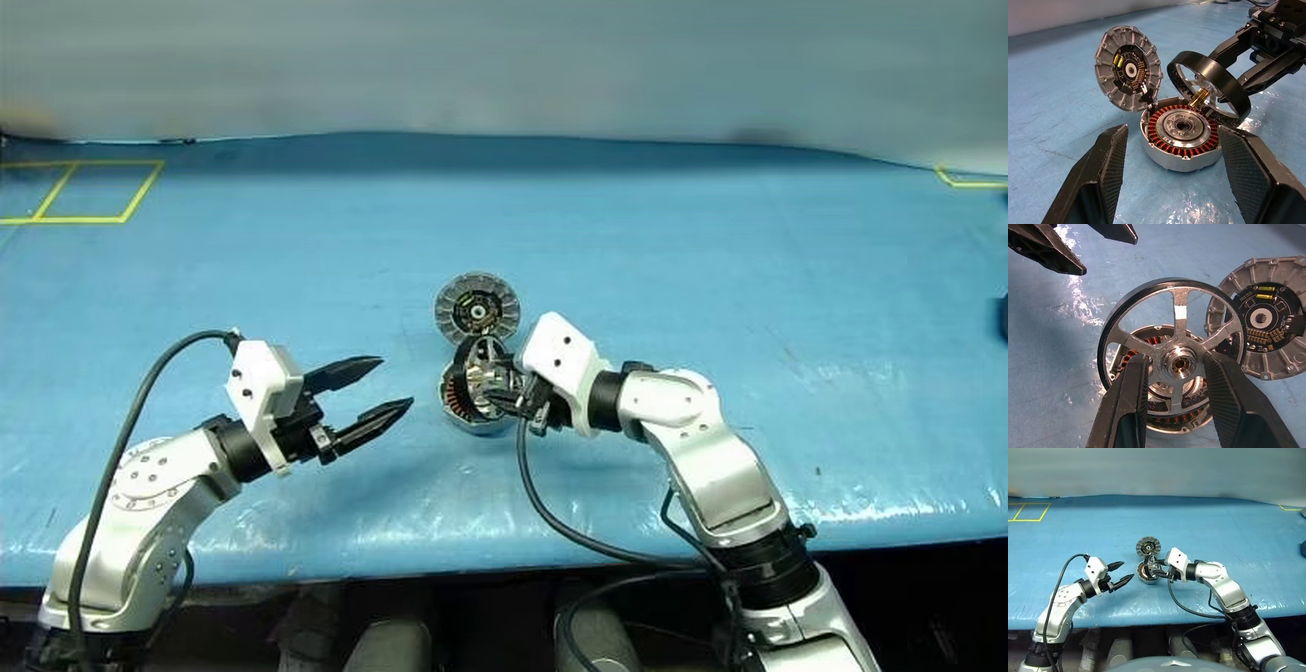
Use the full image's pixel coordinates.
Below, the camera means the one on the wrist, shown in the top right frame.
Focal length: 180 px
how far away is the spot at (x=1197, y=173) from the camera in this shot
Use a full sentence.

The spot at (x=1197, y=173) lies at roughly 7.4 inches from the camera.

For this image, is the spot at (x=1264, y=62) less than 9 inches away from the camera?

Yes

How far is the motor housing near (x=1183, y=137) from where the picture was taken? Use a full sentence.

The depth at the motor housing near (x=1183, y=137) is 7.4 inches.

Please tell me the depth of the lid near (x=1129, y=68) as seen from the camera. Use a full sentence.

The z-distance from the camera to the lid near (x=1129, y=68) is 7.9 inches.

The spot at (x=1213, y=163) farther than the spot at (x=1100, y=205) by? Use a full sentence.

The spot at (x=1213, y=163) sits deeper in the scene than the spot at (x=1100, y=205), by 4.7 inches.

what depth is the spot at (x=1201, y=149) at
Use a full sentence.

Seen from the camera, the spot at (x=1201, y=149) lies at a depth of 7.1 inches.

Which is farther from the spot the photo was taken from, the spot at (x=1113, y=175) or the spot at (x=1207, y=35)? Use a full sentence.

Comparing the spot at (x=1113, y=175) with the spot at (x=1207, y=35), the object at greater depth is the spot at (x=1207, y=35).

